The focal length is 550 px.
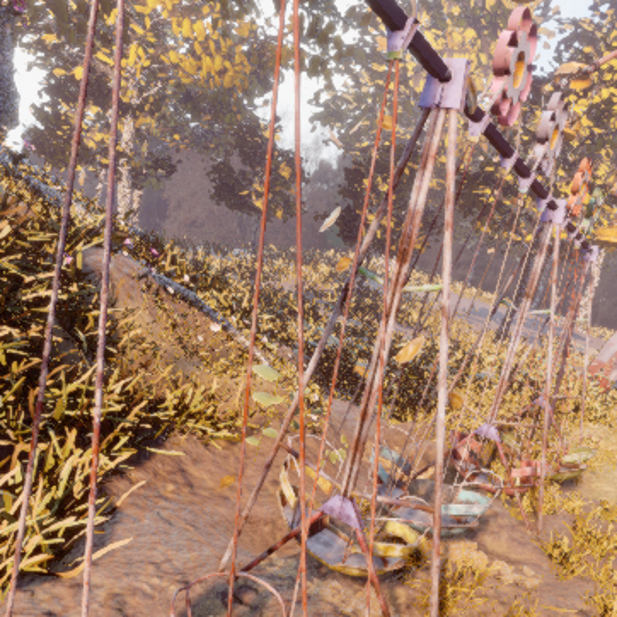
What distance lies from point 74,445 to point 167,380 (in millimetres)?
4266

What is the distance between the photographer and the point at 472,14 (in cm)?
6615

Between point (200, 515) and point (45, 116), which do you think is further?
point (45, 116)

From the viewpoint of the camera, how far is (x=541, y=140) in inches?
337

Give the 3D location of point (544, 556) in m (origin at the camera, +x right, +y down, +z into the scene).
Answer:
(4.45, 4.68, 9.49)

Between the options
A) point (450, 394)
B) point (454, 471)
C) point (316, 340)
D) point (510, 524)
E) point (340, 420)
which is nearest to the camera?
point (450, 394)

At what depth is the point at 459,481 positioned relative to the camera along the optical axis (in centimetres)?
1378

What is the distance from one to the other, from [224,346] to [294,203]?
1417 inches

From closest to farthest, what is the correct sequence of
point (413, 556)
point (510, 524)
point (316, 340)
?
point (413, 556)
point (510, 524)
point (316, 340)

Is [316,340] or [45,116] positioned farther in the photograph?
[45,116]

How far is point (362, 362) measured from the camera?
24.8 m

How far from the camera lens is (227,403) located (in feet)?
40.8

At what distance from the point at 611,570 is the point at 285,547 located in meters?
5.75

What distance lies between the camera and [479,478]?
12741 mm

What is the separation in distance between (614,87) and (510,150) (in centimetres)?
3279

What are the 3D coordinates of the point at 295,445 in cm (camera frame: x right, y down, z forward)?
(-27, 315, 1191)

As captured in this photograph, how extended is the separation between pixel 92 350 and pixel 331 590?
6417mm

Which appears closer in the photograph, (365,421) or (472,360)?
(365,421)

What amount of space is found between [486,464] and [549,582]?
6329mm

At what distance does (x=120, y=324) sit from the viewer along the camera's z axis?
11.3m

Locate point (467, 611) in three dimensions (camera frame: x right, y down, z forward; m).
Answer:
(2.42, 4.59, 7.55)

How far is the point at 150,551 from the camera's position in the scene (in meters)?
7.00

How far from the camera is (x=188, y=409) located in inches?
411
